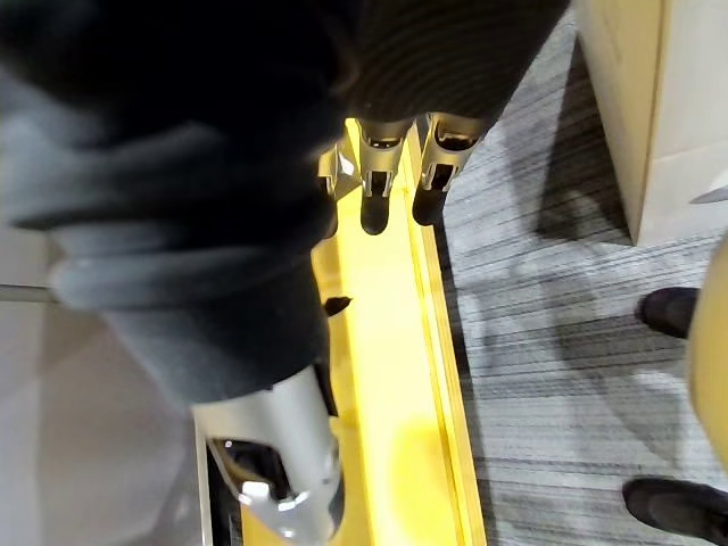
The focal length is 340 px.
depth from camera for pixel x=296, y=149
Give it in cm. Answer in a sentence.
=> From the lens, pixel x=296, y=149 is about 6 cm away.
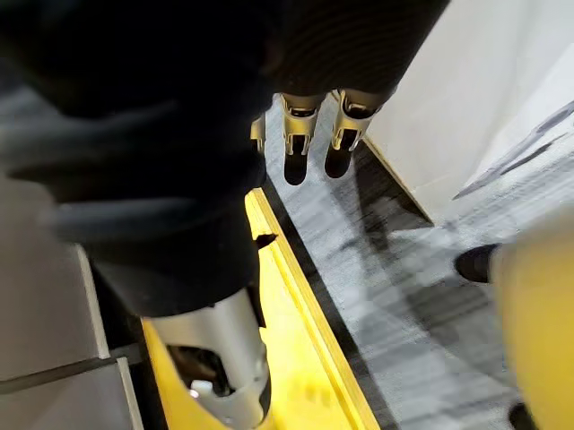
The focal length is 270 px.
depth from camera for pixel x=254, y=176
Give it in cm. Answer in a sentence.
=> From the lens, pixel x=254, y=176 is about 7 cm away.
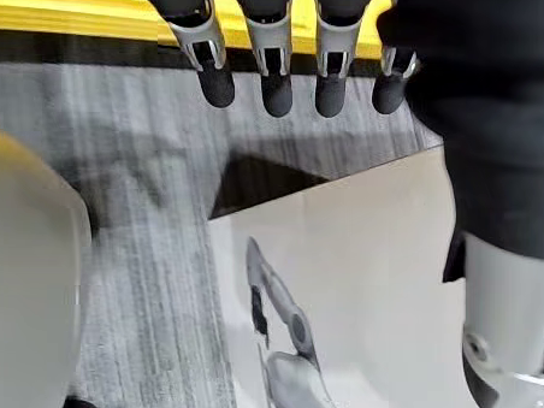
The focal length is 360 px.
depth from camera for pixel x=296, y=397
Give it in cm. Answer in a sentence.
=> From the lens, pixel x=296, y=397 is about 37 cm away.
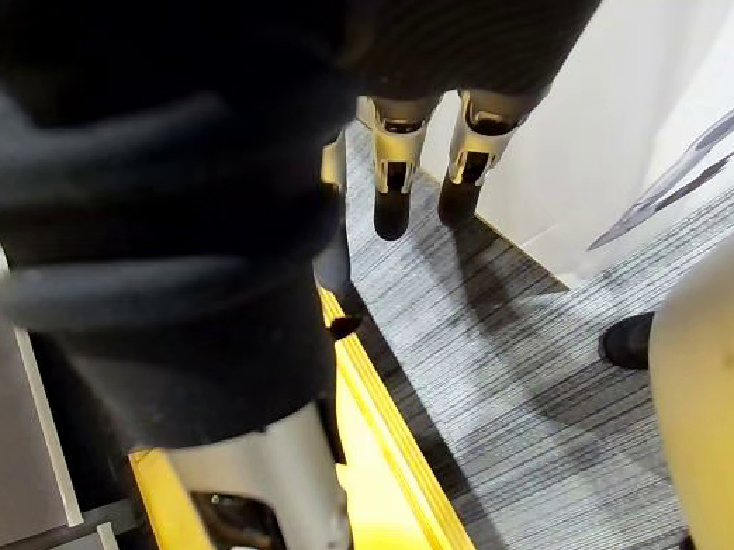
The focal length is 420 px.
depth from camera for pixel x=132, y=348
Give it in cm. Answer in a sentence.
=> From the lens, pixel x=132, y=348 is about 6 cm away.
